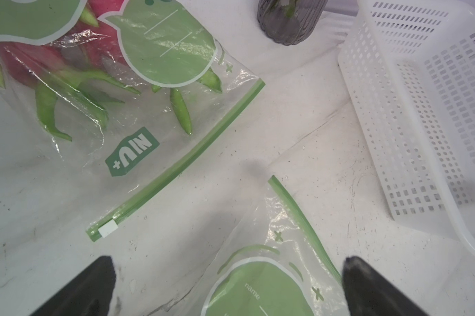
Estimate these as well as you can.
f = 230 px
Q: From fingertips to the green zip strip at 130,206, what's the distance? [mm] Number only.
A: 157
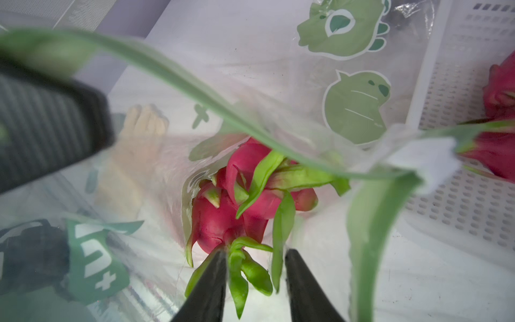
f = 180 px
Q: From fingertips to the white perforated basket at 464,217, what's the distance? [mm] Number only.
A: 354
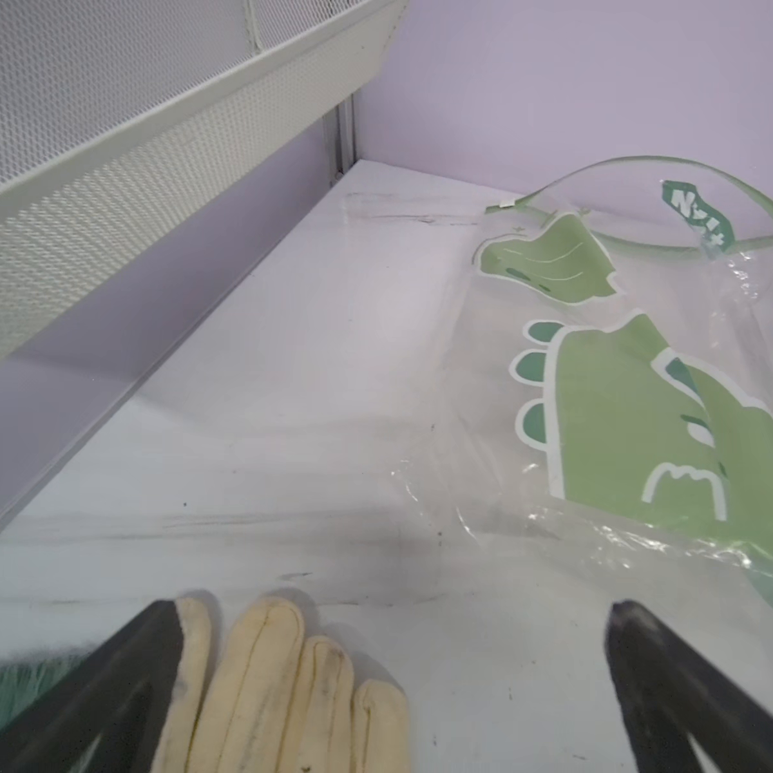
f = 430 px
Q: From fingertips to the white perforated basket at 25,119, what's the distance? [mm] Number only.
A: 270
